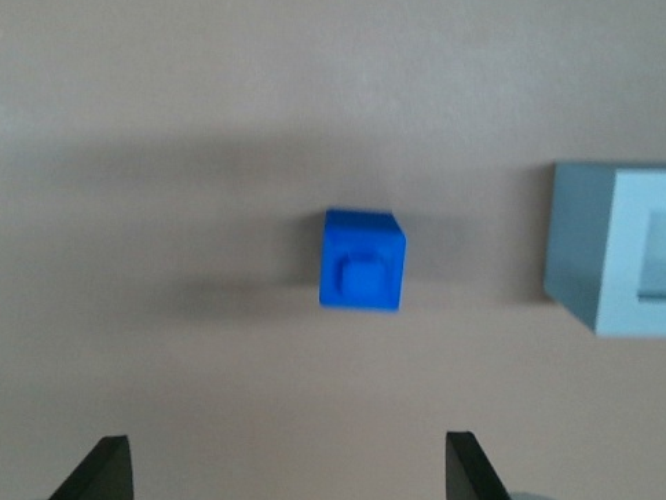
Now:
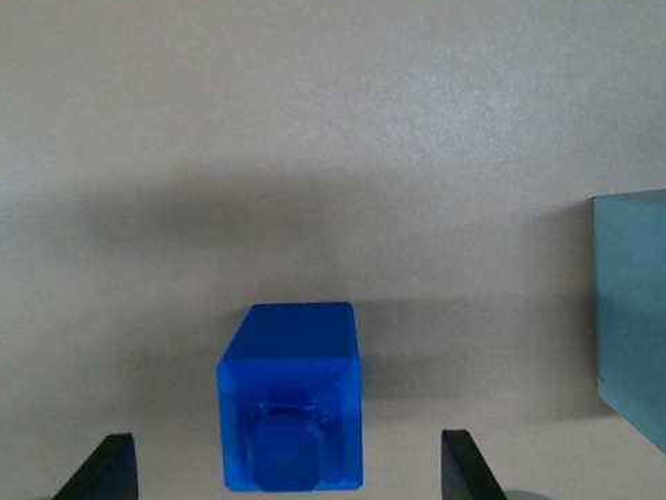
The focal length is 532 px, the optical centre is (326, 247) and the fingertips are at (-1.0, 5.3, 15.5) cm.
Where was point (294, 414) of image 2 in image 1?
[367, 261]
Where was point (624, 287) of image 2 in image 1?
[564, 218]
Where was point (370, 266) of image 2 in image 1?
[408, 191]
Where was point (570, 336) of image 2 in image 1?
[530, 248]
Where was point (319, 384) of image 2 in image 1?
[384, 246]
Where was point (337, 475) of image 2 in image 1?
[388, 296]
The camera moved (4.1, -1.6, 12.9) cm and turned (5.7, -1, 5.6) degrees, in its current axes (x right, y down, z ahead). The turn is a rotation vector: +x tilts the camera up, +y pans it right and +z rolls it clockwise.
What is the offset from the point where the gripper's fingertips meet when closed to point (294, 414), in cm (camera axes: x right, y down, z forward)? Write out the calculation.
In image 1: (367, 261)
Lens distortion: small
With the camera's turn undone = (367, 261) rotated by (-5.7, 1, -5.6) degrees = (380, 310)
Shift in y = 310 - 414 = -104 px
Pixels from centre = 310 - 247 = 63 px
Depth = (focal length · move down - pixels from centre · move ahead) / shift = (532 · (-1.6) - 63 · 12.9) / (-104) = (-851.2 - 812.7) / (-104) = -1663.9 / (-104) = 16.0 cm
Right of the camera = (x - centre x) · depth / focal length = (294 - 326) · 16.0 / 532 = -1.0 cm
Down from the camera = (y - centre y) · depth / focal length = (414 - 247) · 16.0 / 532 = 5.0 cm
Offset = (right, down, depth) - fingertips = (-1.0, 5.0, 16.0) - (-1.0, 5.3, 15.5) = (0.0, -0.3, 0.5) cm
Is that point where the fingertips would close? maybe
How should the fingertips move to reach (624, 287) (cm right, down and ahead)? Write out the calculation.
In image 1: (564, 218)
Lens distortion: small
With the camera's turn undone = (564, 218) rotated by (-5.7, 1, -5.6) degrees = (573, 247)
Shift in x = 573 - 624 = -51 px
Pixels from centre = 573 - 326 = 247 px
Depth = (focal length · move right - pixels from centre · move ahead) / shift = (532 · 4.1 - 247 · 12.9) / (-51) = (2181.2 - 3186.3) / (-51) = -1005.1 / (-51) = 19.7 cm
Right of the camera = (x - centre x) · depth / focal length = (624 - 326) · 19.7 / 532 = 11.0 cm
Down from the camera = (y - centre y) · depth / focal length = (287 - 247) · 19.7 / 532 = 1.5 cm
Offset = (right, down, depth) - fingertips = (11.0, 1.5, 19.7) - (-1.0, 5.3, 15.5) = (12.0, -3.8, 4.2) cm
Is that point where the fingertips would close? no
